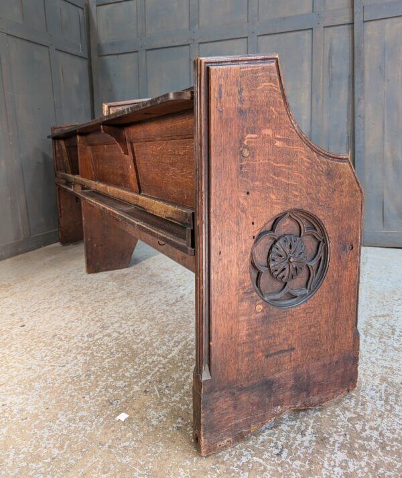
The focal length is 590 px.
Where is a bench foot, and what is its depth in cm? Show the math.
Location: (105, 241)
Endpoints: (86, 201), (117, 268)
Apparent size = √((117 - 86)² + (268 - 201)²) = 74 px
True size ≈ 38.6 cm
Distance = focal length × true size / apparent size = 590 × 38.6 / 74 = 307.8 cm
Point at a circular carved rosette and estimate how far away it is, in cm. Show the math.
Location: (289, 259)
Endpoints: (275, 306), (305, 212)
Apparent size = √((305 - 275)² + (306 - 212)²) = 99 px
True size ≈ 27.8 cm
Distance = focal length × true size / apparent size = 590 × 27.8 / 99 = 165.7 cm
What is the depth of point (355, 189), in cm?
171.7
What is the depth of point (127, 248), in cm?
318.5
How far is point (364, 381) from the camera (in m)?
1.91
